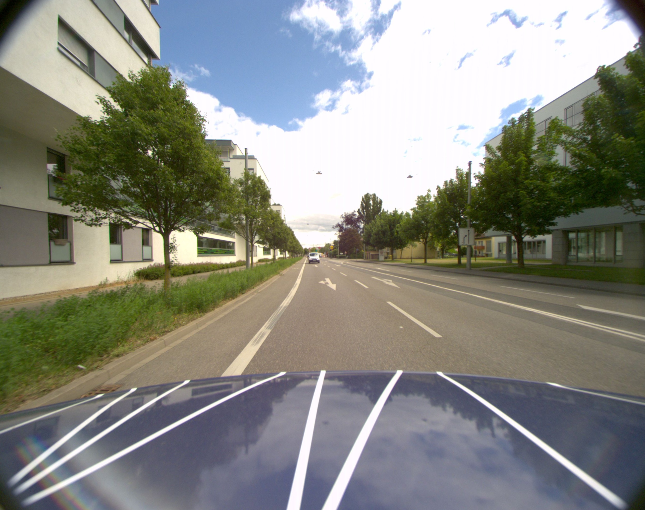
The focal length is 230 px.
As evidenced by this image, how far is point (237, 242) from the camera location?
3559 cm

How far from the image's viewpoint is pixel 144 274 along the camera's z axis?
14028 millimetres

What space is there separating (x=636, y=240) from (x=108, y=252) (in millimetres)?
34424

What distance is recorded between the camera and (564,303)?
7.72m

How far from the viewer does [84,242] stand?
1139 cm

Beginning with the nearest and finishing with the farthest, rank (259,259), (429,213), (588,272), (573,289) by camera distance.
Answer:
(573,289)
(588,272)
(429,213)
(259,259)

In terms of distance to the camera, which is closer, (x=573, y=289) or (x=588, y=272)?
(x=573, y=289)

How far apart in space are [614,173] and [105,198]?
780 inches

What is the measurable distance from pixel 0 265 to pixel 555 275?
27686 mm

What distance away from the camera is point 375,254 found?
70470mm

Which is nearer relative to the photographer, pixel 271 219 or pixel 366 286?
pixel 366 286

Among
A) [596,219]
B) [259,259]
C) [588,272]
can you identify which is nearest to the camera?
[588,272]

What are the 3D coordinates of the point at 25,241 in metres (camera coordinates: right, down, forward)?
(-11.93, -0.63, 9.04)

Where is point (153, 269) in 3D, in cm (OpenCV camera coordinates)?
(-1107, 74, 1474)

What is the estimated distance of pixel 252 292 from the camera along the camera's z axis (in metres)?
9.83

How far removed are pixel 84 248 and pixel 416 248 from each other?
60.8 meters

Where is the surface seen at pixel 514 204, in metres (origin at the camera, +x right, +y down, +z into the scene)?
(13.71, -3.77, 16.25)

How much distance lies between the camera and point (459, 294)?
29.9 ft

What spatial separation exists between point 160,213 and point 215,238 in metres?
21.9

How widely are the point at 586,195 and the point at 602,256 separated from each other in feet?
57.1

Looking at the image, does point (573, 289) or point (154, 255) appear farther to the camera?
point (154, 255)

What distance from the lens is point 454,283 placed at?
12874 millimetres

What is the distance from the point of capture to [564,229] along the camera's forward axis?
20.6 meters
